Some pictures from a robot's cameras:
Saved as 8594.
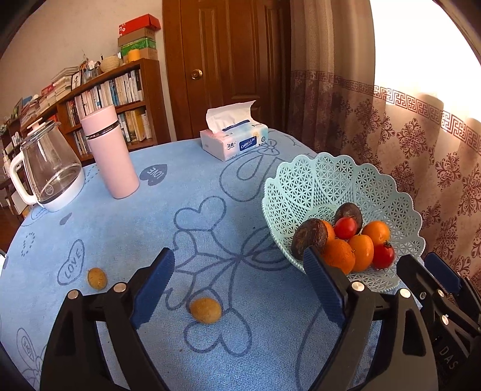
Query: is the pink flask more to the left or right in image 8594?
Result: left
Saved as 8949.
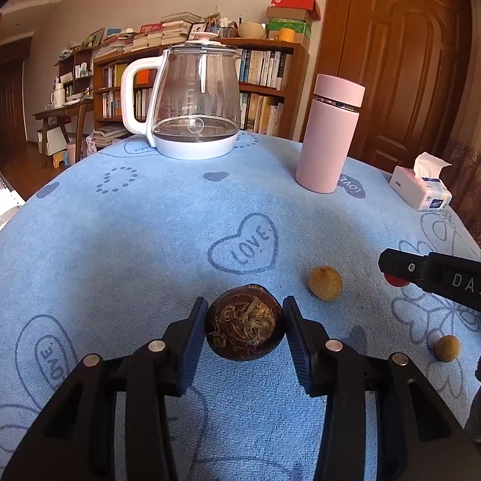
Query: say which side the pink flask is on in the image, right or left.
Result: right
